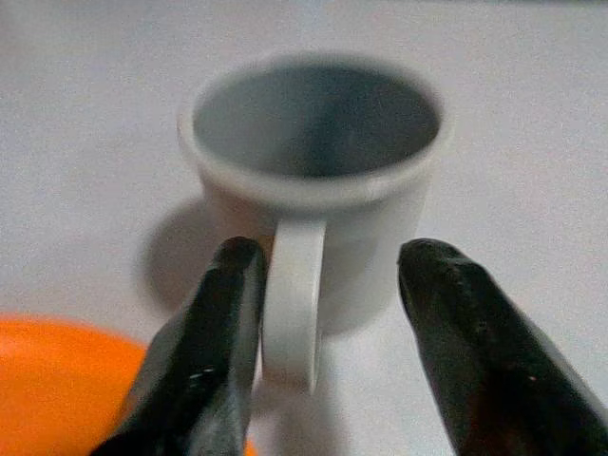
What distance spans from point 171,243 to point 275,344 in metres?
0.111

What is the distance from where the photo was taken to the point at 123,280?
0.164 metres

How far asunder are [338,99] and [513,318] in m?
0.107

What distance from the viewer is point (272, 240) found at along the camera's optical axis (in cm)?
10.5

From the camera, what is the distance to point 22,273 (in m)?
0.168

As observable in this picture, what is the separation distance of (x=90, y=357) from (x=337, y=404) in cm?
8.1

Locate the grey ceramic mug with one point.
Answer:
[313, 191]

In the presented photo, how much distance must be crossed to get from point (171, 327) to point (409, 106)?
10.5 cm

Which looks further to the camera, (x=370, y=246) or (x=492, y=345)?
(x=370, y=246)

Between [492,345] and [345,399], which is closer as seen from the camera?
[492,345]

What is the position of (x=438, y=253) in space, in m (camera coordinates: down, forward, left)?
(0.007, 0.087, -0.030)

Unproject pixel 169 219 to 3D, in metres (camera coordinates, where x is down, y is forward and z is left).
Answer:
(-0.002, 0.184, 0.064)

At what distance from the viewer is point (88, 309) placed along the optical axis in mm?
157

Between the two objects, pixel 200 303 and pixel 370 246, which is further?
pixel 370 246

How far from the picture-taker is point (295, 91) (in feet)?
0.482

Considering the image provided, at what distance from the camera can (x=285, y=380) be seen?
86 millimetres

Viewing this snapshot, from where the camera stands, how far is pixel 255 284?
0.085 metres

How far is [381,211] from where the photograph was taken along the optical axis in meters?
0.104
